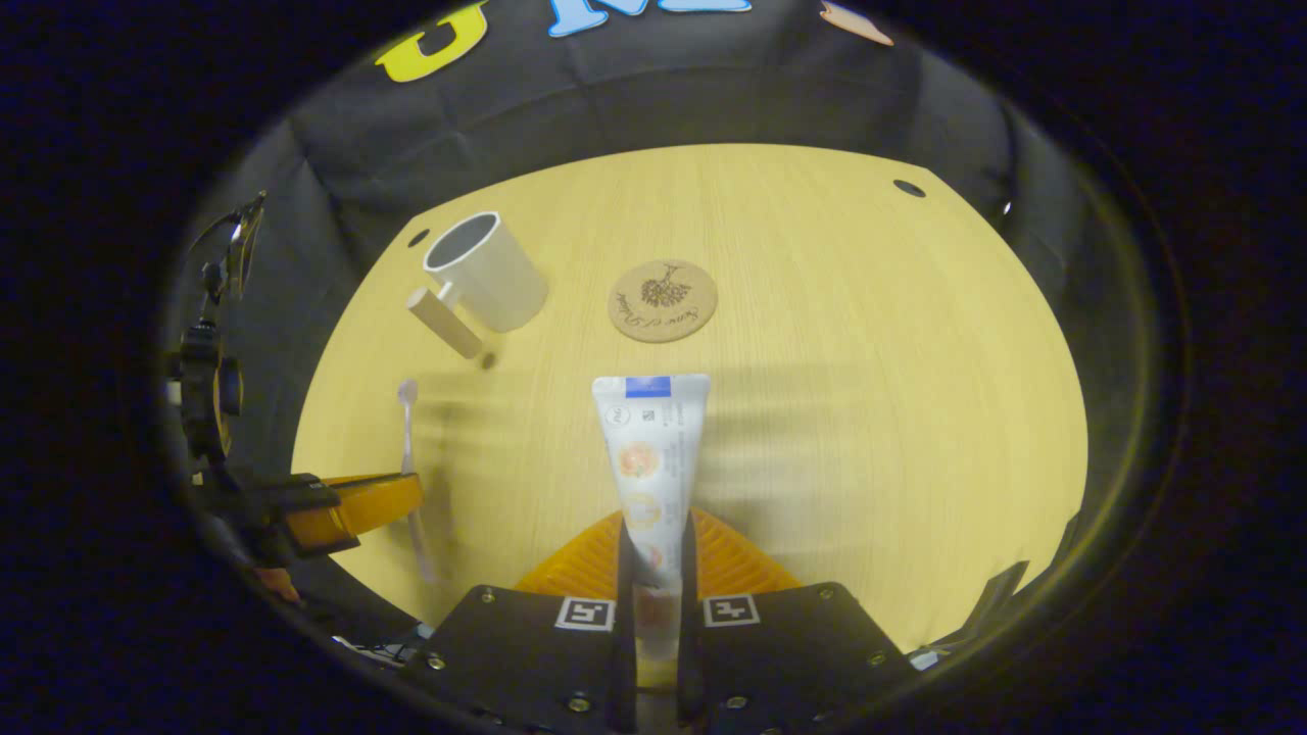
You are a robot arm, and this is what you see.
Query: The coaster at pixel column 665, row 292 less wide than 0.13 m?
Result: Yes
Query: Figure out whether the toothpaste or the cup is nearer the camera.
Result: The toothpaste
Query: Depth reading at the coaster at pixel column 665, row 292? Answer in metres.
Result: About 0.268 m
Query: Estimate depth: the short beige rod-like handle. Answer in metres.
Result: About 0.182 m
